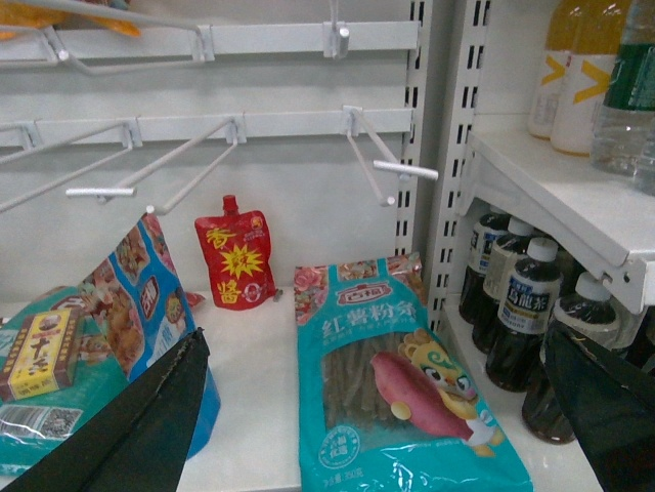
[INFO] remaining stroke from the jaw tips to the teal snack bag near (396, 419): 0.182 m
[INFO] the teal snack bag near (396, 419) left/right from fingers: right 0.050 m
[INFO] EE-frame vertical error the teal snack bag near (396, 419): down 0.264 m
